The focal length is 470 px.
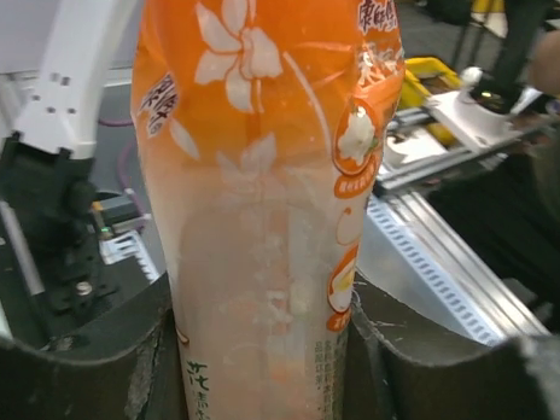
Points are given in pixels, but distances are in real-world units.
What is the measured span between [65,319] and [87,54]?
382 mm

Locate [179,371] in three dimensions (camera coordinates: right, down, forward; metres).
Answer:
(-0.022, 0.035, 0.102)

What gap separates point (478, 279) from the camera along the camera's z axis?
70.4cm

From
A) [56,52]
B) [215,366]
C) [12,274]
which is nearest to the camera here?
[215,366]

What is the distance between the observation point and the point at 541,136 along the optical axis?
3.132ft

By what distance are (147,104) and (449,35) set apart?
365.7 centimetres

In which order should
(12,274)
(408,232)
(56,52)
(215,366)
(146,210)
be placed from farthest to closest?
(408,232)
(146,210)
(12,274)
(56,52)
(215,366)

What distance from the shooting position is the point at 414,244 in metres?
0.714

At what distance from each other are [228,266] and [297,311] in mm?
16

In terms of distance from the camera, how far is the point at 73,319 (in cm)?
8.9

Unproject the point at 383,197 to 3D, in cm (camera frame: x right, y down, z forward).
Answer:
(16.6, -2.1, 76.4)

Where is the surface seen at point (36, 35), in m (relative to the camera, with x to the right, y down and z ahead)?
(-0.355, -0.255, 0.670)

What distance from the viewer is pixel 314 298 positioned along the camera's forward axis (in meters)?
0.091

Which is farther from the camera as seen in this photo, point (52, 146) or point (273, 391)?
point (52, 146)

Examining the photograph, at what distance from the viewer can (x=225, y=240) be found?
84 millimetres

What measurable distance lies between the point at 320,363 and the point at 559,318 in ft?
3.166

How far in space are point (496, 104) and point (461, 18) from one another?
2.854 m

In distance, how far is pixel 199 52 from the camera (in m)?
0.074

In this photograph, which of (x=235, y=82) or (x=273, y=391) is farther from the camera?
(x=273, y=391)

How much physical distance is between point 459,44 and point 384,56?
3.254m

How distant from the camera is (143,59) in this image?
0.271ft

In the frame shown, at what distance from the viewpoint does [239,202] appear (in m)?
0.081

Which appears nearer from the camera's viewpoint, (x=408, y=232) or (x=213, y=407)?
(x=213, y=407)
